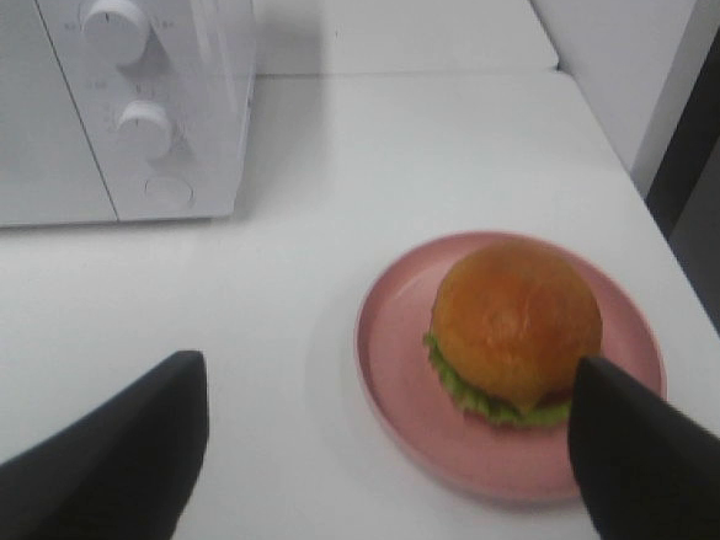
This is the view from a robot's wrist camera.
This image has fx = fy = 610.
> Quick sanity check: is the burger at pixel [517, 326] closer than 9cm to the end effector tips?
No
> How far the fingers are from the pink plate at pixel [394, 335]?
308mm
